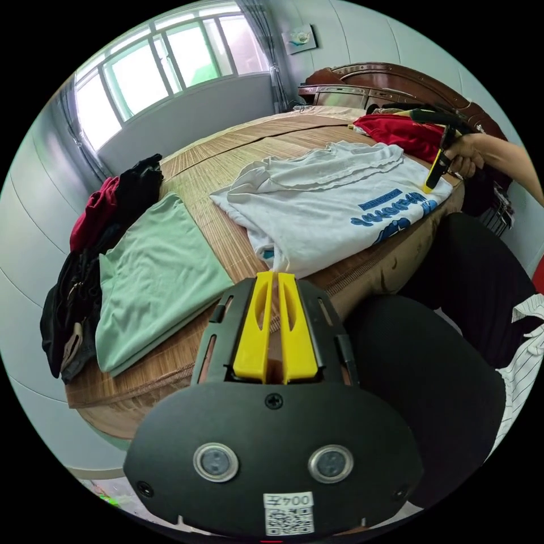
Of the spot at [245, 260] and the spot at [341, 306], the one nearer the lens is the spot at [341, 306].
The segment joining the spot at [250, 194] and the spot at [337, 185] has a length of 8.1 inches.
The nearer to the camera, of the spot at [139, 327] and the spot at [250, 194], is the spot at [139, 327].
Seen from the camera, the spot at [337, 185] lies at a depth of 12.9 inches.
